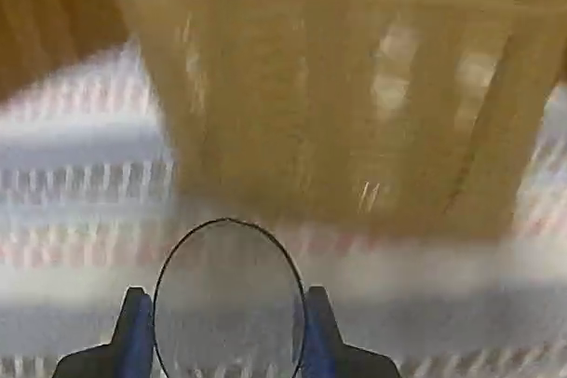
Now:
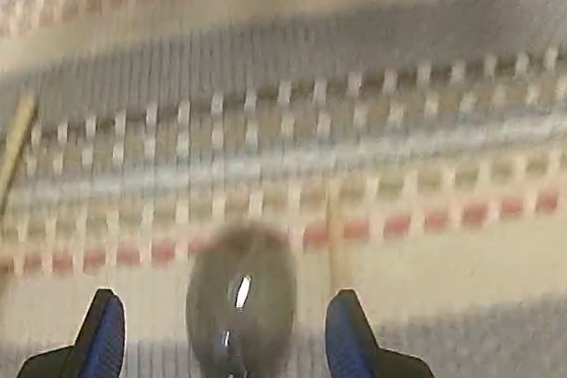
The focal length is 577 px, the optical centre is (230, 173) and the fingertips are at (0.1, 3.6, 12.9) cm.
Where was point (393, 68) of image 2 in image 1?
[429, 355]
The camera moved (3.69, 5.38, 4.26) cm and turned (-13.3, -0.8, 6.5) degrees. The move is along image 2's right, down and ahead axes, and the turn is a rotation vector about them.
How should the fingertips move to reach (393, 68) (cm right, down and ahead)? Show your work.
Match in image 1: (429, 355)
Lens distortion: too large to triangulate
Depth by eye ~ 20.6 cm
Right of the camera ~ 6.1 cm
Down from the camera ~ -3.9 cm
Offset = (right, down, depth) - fingertips = (6.1, -3.9, 20.6) - (0.1, 3.6, 12.9) = (6.0, -7.5, 7.7) cm
Between the fingers? no
